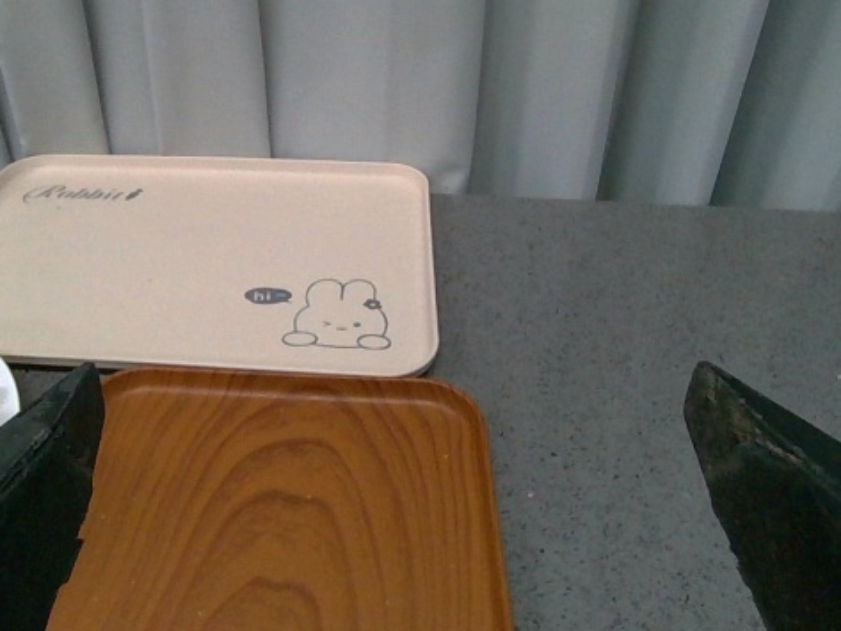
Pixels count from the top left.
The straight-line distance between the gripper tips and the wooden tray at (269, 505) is 11in.
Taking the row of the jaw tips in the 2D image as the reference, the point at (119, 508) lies below it.
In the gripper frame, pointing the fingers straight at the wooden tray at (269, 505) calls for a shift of 1in to the left and 9in down.
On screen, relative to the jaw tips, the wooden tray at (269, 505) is lower.
